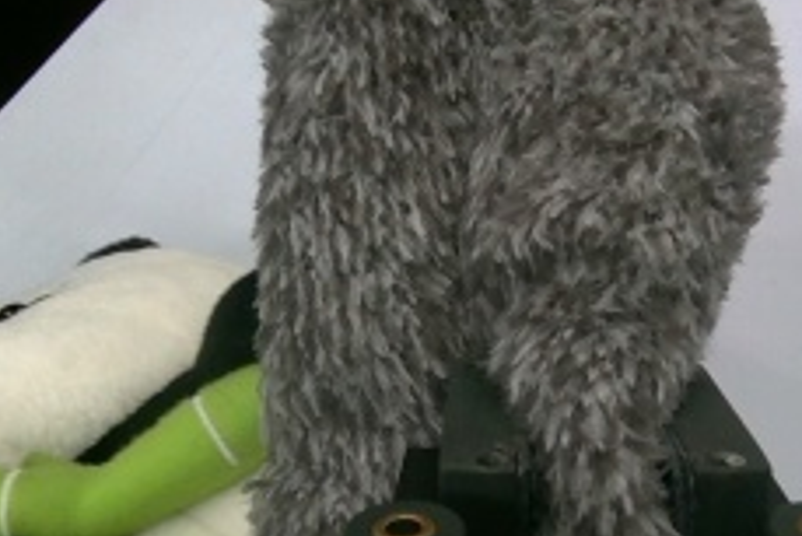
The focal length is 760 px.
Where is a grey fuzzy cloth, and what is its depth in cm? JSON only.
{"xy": [506, 169], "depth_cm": 10.2}
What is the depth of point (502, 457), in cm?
8.1
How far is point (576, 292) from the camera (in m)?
0.093
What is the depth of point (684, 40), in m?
0.099
